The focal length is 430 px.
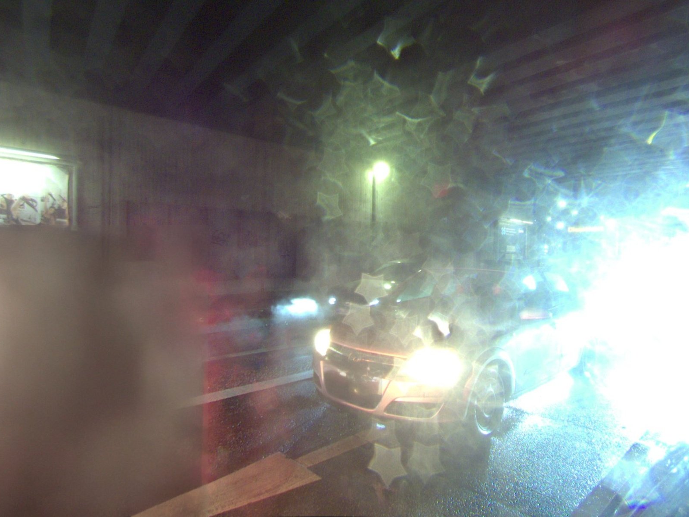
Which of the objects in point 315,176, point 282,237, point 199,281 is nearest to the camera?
point 199,281

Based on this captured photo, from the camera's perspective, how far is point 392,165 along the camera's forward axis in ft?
64.1

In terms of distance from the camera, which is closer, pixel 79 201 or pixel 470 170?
pixel 79 201

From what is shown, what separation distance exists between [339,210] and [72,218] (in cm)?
855

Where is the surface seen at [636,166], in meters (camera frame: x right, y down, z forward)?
(12.68, -3.84, 19.25)

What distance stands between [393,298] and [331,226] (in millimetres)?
10446

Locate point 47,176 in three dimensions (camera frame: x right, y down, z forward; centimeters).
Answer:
(-646, -172, 896)

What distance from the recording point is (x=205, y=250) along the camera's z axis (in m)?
11.7

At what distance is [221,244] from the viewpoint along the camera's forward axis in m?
12.1

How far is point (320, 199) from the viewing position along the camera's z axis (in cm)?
1471

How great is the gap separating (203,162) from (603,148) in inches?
552

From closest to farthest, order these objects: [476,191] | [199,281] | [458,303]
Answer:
[458,303], [199,281], [476,191]

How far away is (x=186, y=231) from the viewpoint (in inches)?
447

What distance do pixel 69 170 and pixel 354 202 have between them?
934cm

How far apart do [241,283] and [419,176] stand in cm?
980

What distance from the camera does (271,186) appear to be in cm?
1326

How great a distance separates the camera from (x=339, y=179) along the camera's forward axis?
15375 millimetres

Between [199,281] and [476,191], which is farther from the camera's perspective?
[476,191]

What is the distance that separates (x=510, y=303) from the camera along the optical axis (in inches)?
160

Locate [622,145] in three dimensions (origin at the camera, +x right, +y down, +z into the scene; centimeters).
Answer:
(981, -386, 1564)

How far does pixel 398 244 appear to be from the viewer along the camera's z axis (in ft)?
58.6

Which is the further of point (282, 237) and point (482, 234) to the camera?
point (482, 234)

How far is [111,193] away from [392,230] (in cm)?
1076
